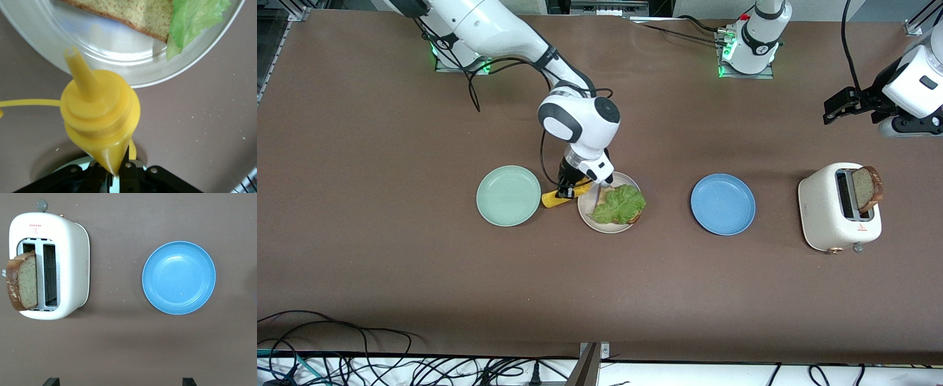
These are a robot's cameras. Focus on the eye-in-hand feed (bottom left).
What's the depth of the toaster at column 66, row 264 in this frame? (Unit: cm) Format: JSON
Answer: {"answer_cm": 43.3}
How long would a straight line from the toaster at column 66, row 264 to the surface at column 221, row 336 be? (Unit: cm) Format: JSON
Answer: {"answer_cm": 47.5}
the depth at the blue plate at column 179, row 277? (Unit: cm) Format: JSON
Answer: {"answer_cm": 57.6}
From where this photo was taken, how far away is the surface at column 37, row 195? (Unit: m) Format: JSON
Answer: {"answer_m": 0.574}
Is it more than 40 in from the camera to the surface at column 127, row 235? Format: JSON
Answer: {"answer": false}
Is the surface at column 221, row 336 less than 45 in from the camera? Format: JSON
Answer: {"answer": true}
